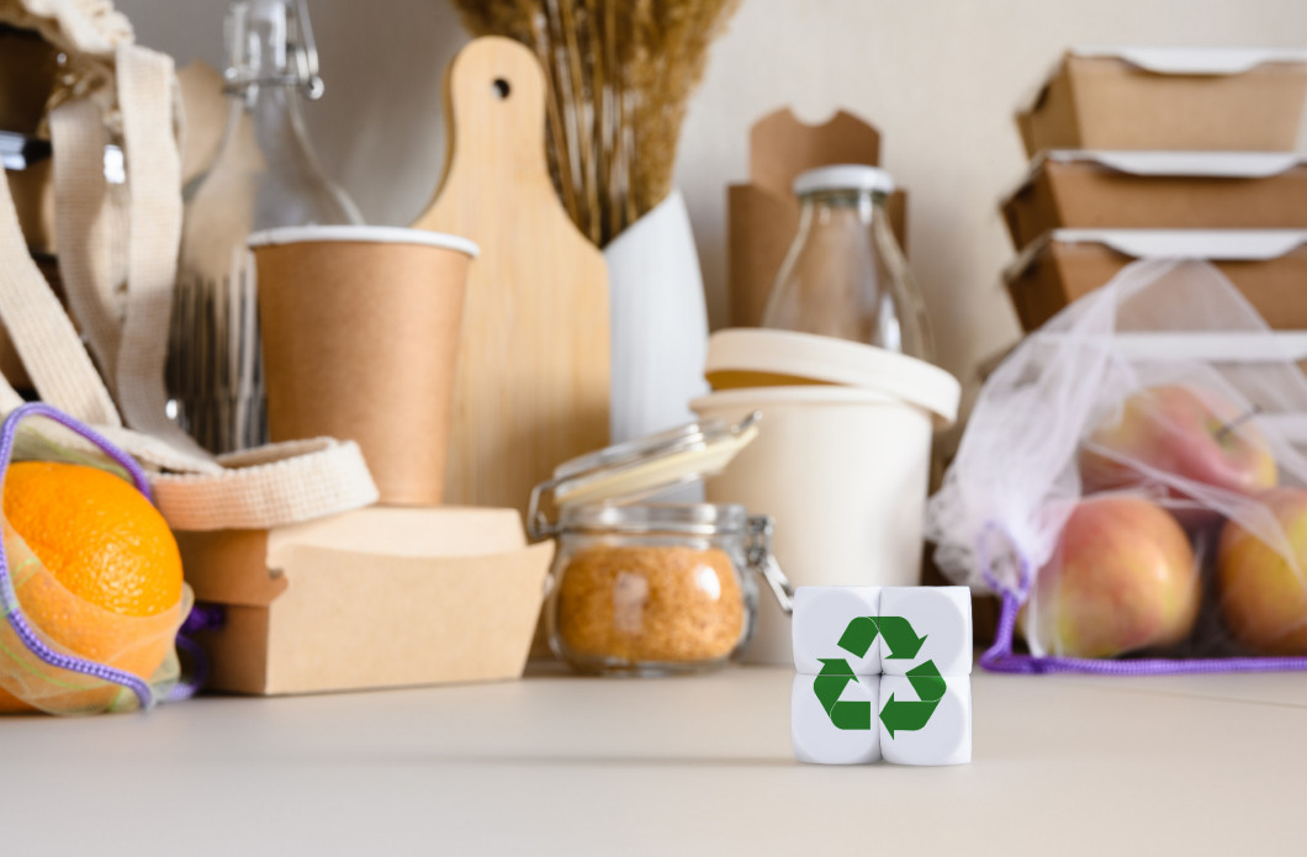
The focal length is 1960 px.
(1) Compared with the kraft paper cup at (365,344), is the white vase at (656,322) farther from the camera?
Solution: yes
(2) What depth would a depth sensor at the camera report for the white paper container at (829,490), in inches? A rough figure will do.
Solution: 35
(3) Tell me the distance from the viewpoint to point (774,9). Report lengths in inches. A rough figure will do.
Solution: 44
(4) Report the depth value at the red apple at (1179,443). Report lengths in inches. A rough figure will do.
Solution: 35
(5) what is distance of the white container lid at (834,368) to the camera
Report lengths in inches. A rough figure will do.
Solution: 34
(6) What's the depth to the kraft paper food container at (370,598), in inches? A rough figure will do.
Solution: 30
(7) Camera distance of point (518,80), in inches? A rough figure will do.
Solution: 37
